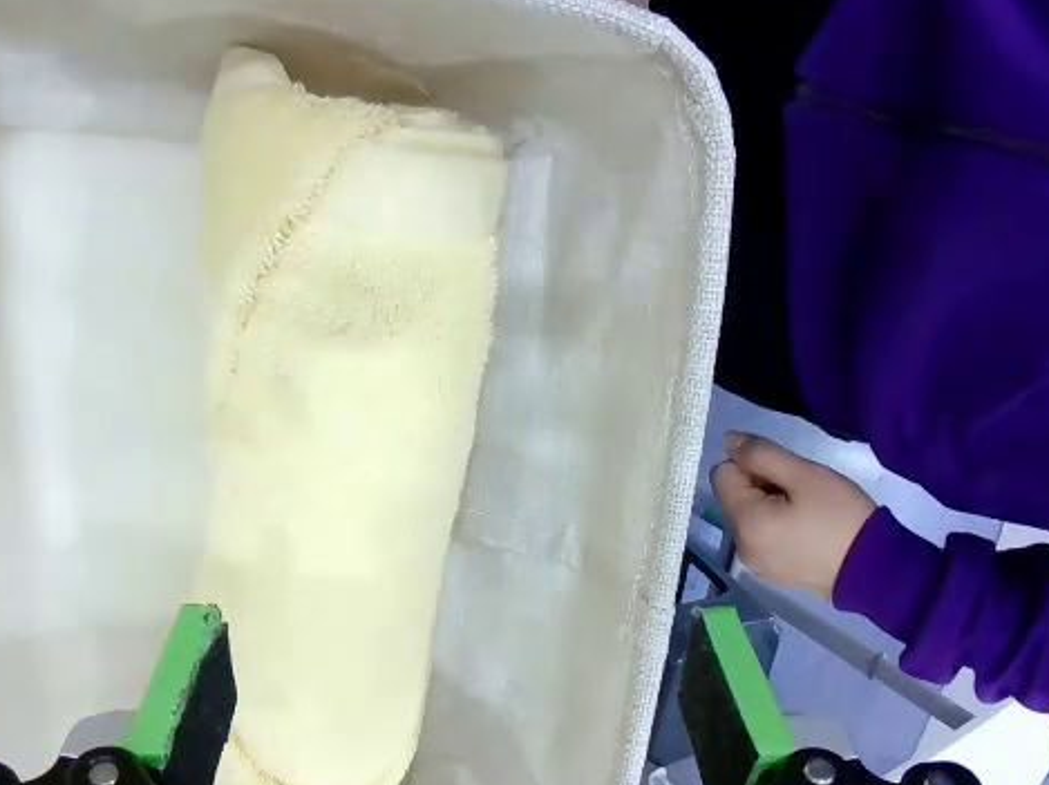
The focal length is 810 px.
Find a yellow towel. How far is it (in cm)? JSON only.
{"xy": [350, 220], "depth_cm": 17.0}
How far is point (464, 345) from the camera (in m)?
0.202
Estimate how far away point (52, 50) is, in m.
0.156
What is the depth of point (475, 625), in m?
0.269
